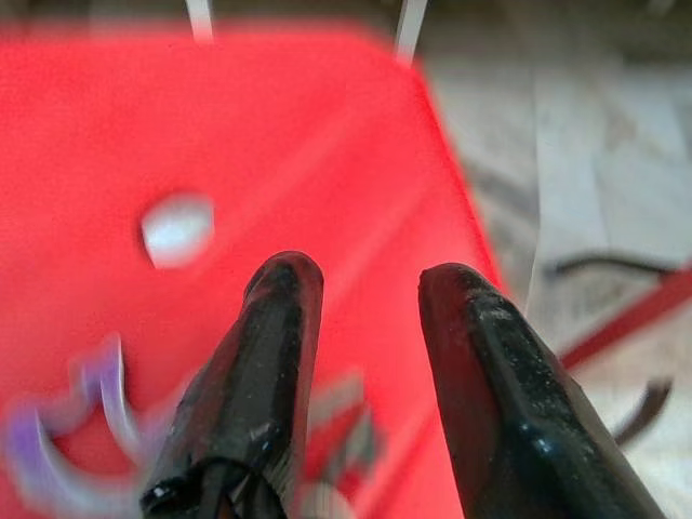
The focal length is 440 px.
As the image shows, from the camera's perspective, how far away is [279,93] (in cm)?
22.7

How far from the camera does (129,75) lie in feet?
0.714

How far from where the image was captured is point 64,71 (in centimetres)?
21.4

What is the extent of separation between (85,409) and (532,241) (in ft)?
2.438

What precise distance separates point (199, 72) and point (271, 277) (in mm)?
186

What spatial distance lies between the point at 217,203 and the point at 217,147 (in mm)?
32

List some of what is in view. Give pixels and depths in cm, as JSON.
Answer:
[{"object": "charm", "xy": [65, 438], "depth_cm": 13.3}, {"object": "keys", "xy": [363, 441], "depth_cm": 14.0}]

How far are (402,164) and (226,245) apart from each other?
95 mm

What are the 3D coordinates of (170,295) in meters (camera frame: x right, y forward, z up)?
(-0.067, 0.165, -0.015)

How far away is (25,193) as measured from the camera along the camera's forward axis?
0.178 metres

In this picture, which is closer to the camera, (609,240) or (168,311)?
(168,311)

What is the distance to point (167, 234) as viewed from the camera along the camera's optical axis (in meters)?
0.179

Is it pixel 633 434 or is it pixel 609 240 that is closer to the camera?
pixel 633 434

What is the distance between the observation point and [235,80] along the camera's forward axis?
22.6 cm

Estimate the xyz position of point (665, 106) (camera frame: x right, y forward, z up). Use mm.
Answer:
(706, 948, 330)

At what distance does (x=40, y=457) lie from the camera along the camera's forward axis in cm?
12.8

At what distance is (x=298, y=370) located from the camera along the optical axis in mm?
63

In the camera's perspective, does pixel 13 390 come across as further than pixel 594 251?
No
